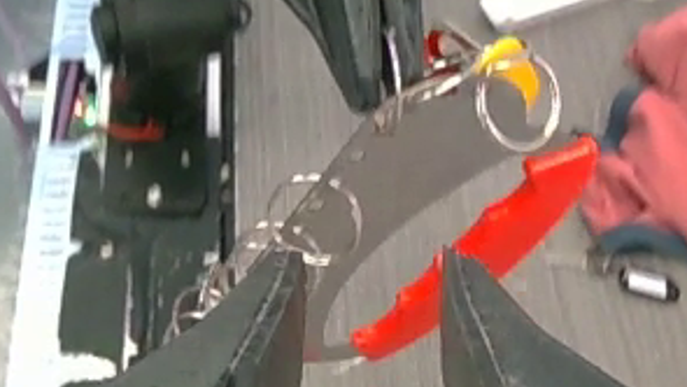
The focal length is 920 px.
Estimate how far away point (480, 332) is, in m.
0.10
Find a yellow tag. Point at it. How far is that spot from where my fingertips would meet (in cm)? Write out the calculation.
Where the fingertips would meet: pixel (369, 272), depth ≈ 14.9 cm
Yellow tag: pixel (501, 59), depth ≈ 19.6 cm
Ahead = object depth − fingertip depth = 19.6 − 14.9 = 4.7 cm
Right of the fingertips ≈ 2.8 cm
Down from the fingertips ≈ -4.0 cm
Total distance = √(ahead² + right² + down²) = √(4.7² + 2.8² + (-4.0)²) = 6.8 cm
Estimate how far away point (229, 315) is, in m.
0.11
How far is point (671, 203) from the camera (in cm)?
67.2
